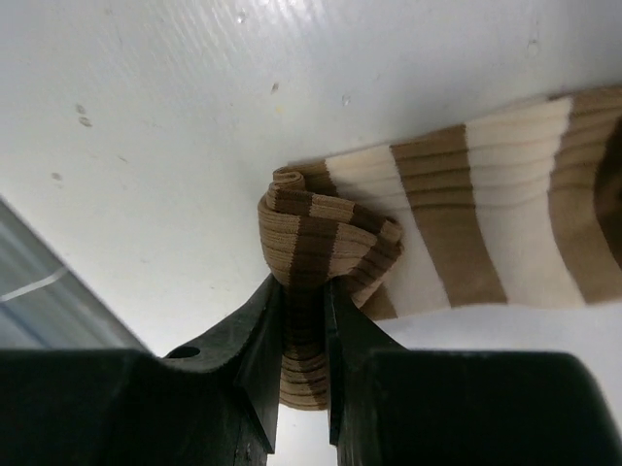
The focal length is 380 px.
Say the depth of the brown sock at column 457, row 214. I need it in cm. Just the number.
13.3
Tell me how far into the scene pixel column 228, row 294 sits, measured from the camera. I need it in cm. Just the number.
19.5
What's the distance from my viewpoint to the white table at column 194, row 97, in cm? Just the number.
13.7
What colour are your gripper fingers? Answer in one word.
Black
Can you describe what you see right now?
My black gripper fingers are pinching the bunched end of a striped brown and cream fabric item, possibly a sock, lying on a white surface.
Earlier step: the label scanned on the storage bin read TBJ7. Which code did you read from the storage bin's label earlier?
The storage bin's label read TBJ7.
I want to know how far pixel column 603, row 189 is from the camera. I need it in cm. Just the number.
11.4
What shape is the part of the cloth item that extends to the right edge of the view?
A long, flat strip
